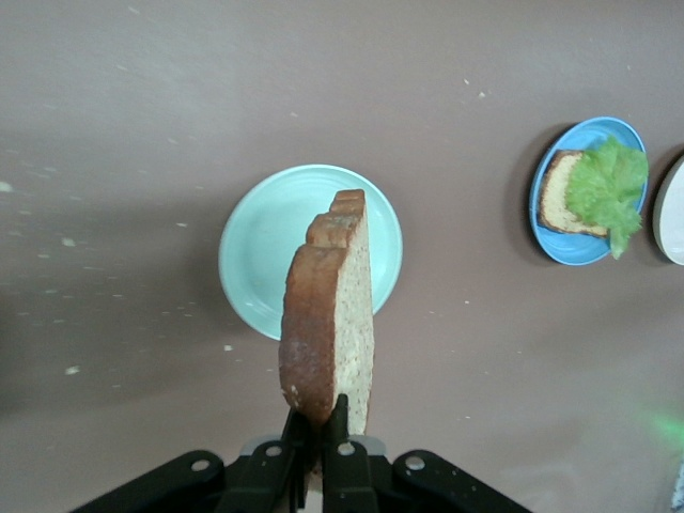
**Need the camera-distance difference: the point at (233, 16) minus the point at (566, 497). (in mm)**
-392 mm.

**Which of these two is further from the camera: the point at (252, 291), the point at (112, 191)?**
The point at (252, 291).

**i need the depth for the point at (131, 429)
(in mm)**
455 mm.

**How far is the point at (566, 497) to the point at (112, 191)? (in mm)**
901 mm.

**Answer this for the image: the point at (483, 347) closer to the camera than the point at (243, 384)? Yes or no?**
No.

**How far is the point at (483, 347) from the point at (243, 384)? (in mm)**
339 mm.

